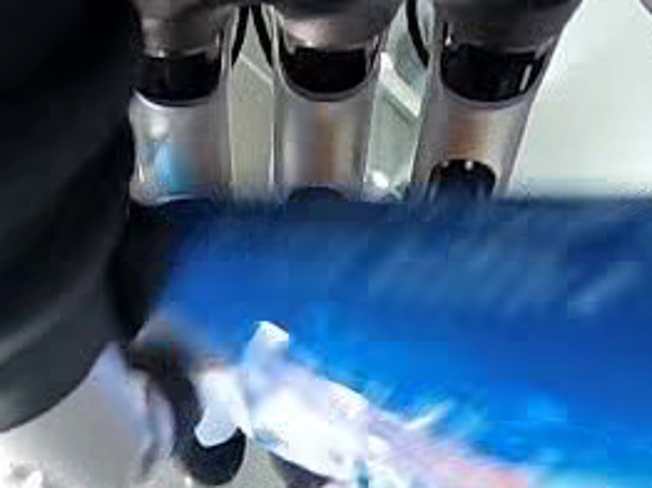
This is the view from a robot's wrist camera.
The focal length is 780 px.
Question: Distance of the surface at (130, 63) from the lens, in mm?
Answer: Roughly 65 mm.

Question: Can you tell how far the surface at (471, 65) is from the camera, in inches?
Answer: Somewhere near 5.2 in.

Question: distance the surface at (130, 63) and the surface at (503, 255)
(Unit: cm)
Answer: About 4.6 cm apart.

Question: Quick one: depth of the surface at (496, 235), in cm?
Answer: The depth is 10.4 cm.

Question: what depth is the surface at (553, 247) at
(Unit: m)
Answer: 0.071 m.

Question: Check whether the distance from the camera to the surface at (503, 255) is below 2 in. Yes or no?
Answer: No.

